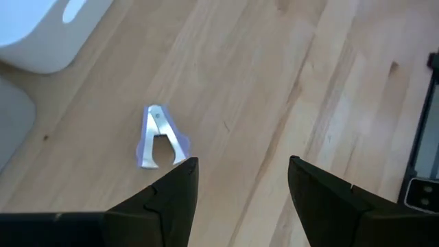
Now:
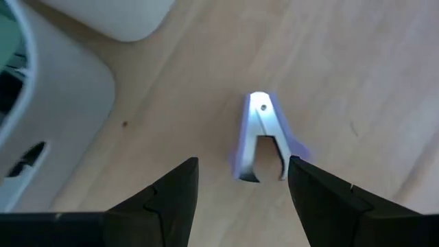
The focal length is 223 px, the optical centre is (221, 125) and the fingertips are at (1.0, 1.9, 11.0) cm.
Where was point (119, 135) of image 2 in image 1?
[41, 146]
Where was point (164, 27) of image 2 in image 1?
[75, 64]
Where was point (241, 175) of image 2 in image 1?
[142, 164]
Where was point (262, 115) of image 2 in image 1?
[157, 121]
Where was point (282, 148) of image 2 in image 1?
[173, 142]
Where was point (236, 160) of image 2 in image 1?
[139, 154]
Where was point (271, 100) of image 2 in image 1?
[163, 110]
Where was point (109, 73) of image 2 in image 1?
[28, 98]
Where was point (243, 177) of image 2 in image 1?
[144, 164]
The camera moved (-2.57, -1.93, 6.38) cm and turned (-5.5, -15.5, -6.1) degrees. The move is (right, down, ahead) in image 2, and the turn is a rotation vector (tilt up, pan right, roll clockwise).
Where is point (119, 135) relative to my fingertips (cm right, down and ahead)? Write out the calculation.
Match in image 1: (41, 146)
Lens distortion: small
With the camera's turn undone = (41, 146) rotated by (5.5, 15.5, 6.1) degrees = (125, 110)
Parallax in y = 110 - 135 = -25 px
Pixels from centre = 110 - 125 = -15 px
Depth = (focal length * move down - pixels from centre * move ahead) / parallax = (223 * (-1.93) - (-15) * 6.38) / (-25) = (-430.39 - (-95.7)) / (-25) = -334.69 / (-25) = 13.4 cm
Right of the camera = (x - centre x) * depth / focal length = (119 - 221) * 13.4 / 223 = -6.1 cm
Down from the camera = (y - centre y) * depth / focal length = (135 - 125) * 13.4 / 223 = 0.6 cm
From the fingertips = (right, down, depth) - fingertips = (-6.1, 0.6, 13.4) - (1.0, 1.9, 11.0) = (-7.1, -1.3, 2.4) cm
Is that point where the fingertips would close? no
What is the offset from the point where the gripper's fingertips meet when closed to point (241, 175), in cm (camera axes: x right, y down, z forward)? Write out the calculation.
Match in image 1: (142, 164)
Lens distortion: small
With the camera's turn undone = (142, 164) rotated by (5.5, 15.5, 6.1) degrees = (203, 136)
Parallax in y = 136 - 175 = -39 px
Pixels from centre = 136 - 125 = 11 px
Depth = (focal length * move down - pixels from centre * move ahead) / parallax = (223 * (-1.93) - 11 * 6.38) / (-39) = (-430.39 - 70.18) / (-39) = -500.57 / (-39) = 12.8 cm
Right of the camera = (x - centre x) * depth / focal length = (241 - 221) * 12.8 / 223 = 1.1 cm
Down from the camera = (y - centre y) * depth / focal length = (175 - 125) * 12.8 / 223 = 2.9 cm
From the fingertips = (right, down, depth) - fingertips = (1.1, 2.9, 12.8) - (1.0, 1.9, 11.0) = (0.1, 1.0, 1.8) cm
Is that point where the fingertips would close? maybe
